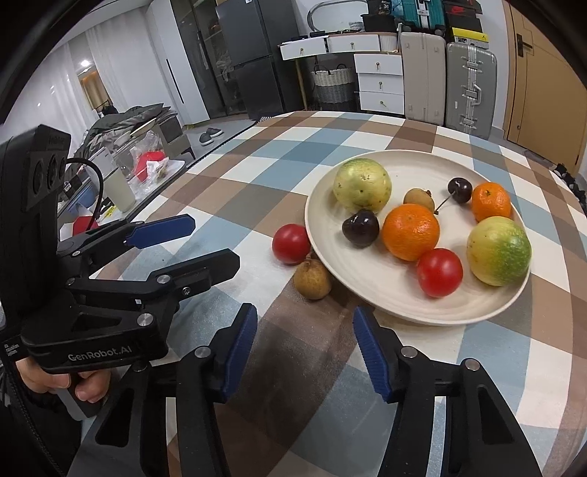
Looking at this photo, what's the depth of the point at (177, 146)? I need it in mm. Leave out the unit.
1625
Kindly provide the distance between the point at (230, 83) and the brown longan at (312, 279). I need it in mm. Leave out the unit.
3060
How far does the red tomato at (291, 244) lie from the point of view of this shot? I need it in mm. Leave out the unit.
178
